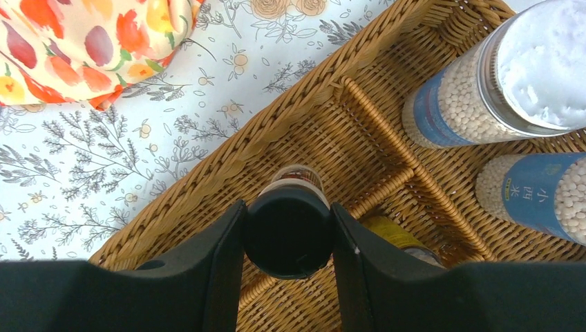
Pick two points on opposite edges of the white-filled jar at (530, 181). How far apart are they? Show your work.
Real span ≈ 5.3 cm
Opposite edges: (530, 155), (530, 227)
Span in pixels = 227 − 155 = 72 px
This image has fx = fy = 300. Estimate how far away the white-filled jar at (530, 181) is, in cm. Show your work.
Distance = focal length × real span ÷ span in pixels = 300 × 5.3 ÷ 72 = 22.1 cm
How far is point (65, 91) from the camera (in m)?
0.27
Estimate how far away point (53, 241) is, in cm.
29.4
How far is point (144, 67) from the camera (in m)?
0.26
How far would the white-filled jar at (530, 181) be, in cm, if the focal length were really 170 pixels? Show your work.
Distance = focal length × real span ÷ span in pixels = 170 × 5.3 ÷ 72 = 12.5 cm
